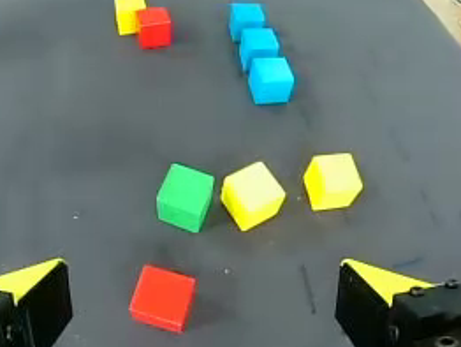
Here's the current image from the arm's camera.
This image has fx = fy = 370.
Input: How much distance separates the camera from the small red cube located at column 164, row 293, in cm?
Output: 19.2 cm.
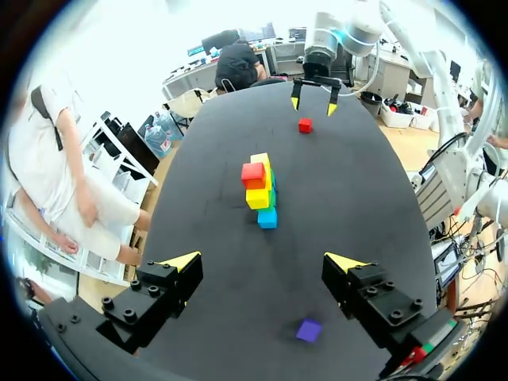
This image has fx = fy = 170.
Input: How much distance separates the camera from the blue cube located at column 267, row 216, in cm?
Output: 29.4 cm.
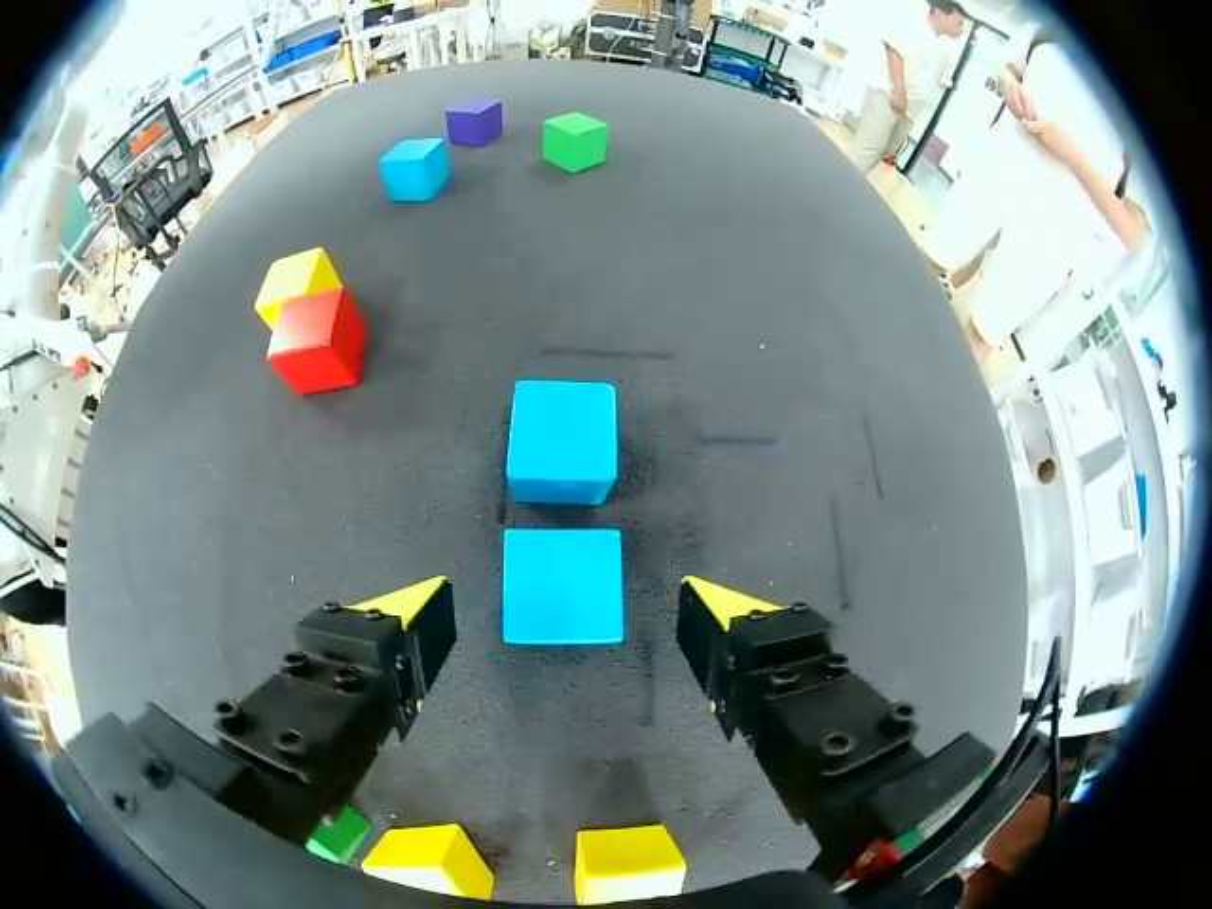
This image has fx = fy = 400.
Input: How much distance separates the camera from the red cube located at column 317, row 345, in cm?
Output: 11.8 cm.
